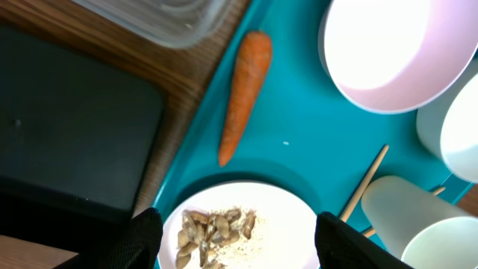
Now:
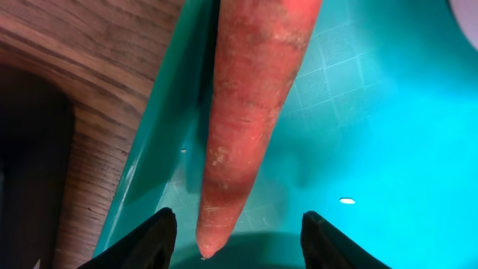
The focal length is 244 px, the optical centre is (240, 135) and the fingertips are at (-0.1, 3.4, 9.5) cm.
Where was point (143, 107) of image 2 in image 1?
[199, 97]
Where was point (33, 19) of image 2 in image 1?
[159, 59]
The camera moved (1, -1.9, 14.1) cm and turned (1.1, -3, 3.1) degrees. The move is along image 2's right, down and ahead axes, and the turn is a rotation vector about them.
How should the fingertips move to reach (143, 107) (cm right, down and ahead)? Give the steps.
Same point in image 1: (199, 97)
Lens distortion: small
Without the rotation = (199, 97) rotated by (-1.1, 3, -3.1) degrees = (210, 104)
Disparity in x = 210 − 143 = 67 px
Pixels from centre = 210 − 240 = -30 px
Depth = (focal length × move right − pixels from centre × move ahead) ÷ disparity = (244 × 1 − (-30) × 14.1) ÷ 67 = (244 − (-423)) ÷ 67 = 667 ÷ 67 = 10.0 cm
Right of the camera = (x − centre x) × depth ÷ focal length = (143 − 240) × 10.0 ÷ 244 = -4.0 cm
Down from the camera = (y − centre y) × depth ÷ focal length = (107 − 135) × 10.0 ÷ 244 = -1.1 cm
Offset = (right, down, depth) − fingertips = (-4.0, -1.1, 10.0) − (-0.1, 3.4, 9.5) = (-3.9, -4.5, 0.5) cm
Between the fingers? no
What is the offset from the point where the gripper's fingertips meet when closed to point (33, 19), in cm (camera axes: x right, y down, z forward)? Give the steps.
Same point in image 1: (159, 59)
Lens distortion: small
Without the rotation = (159, 59) rotated by (-1.1, 3, -3.1) degrees = (170, 69)
Disparity in x = 170 − 33 = 137 px
Pixels from centre = 170 − 240 = -70 px
Depth = (focal length × move right − pixels from centre × move ahead) ÷ disparity = (244 × 1 − (-70) × 14.1) ÷ 137 = (244 − (-987)) ÷ 137 = 1231 ÷ 137 = 9.0 cm
Right of the camera ≈ -7.7 cm
Down from the camera ≈ -4.4 cm
Offset = (right, down, depth) − fingertips = (-7.7, -4.4, 9.0) − (-0.1, 3.4, 9.5) = (-7.6, -7.8, -0.5) cm
Between the fingers? no
